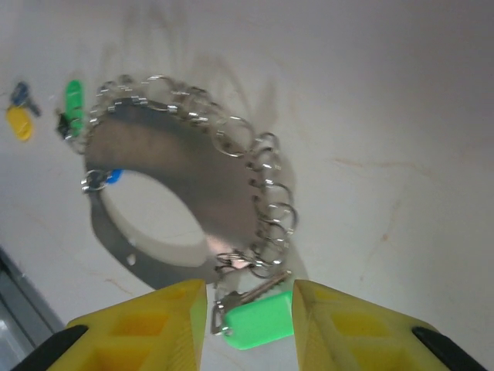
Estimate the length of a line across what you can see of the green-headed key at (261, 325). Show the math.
True span ≈ 2.2 cm
Endpoints: (253, 301), (267, 343)
Apparent span = √((267 - 253)² + (343 - 301)²) = 44 px
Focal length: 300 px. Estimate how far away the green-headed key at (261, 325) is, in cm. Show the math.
Distance = focal length × true span / apparent span = 300 × 2.2 / 44 = 15.0 cm
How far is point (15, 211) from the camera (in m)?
0.299
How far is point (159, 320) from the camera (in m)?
0.071
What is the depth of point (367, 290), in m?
0.144
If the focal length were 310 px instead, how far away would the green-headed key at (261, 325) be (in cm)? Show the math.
Distance = focal length × true span / apparent span = 310 × 2.2 / 44 = 15.5 cm
